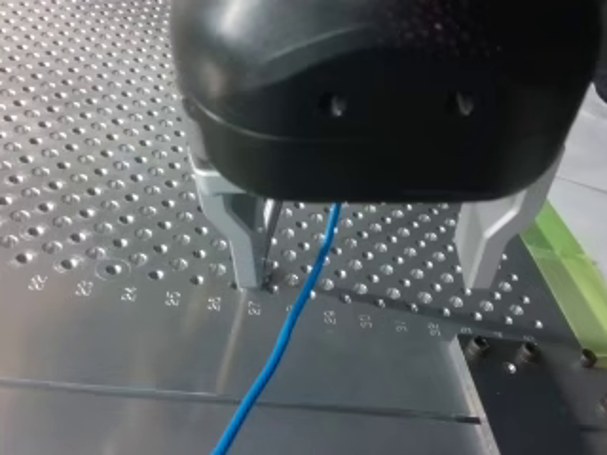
The actual distance between point (283, 404) and point (16, 80) is close to thirty centimetres.
In camera coordinates, point (16, 80) has a depth of forty centimetres.
From where the picture was taken, point (490, 141) is about nine centimetres away.
Checking point (158, 40) against point (283, 404), the farther from the camera turns out to be point (158, 40).
Out of point (399, 319) and point (29, 380), closest to the camera is point (29, 380).
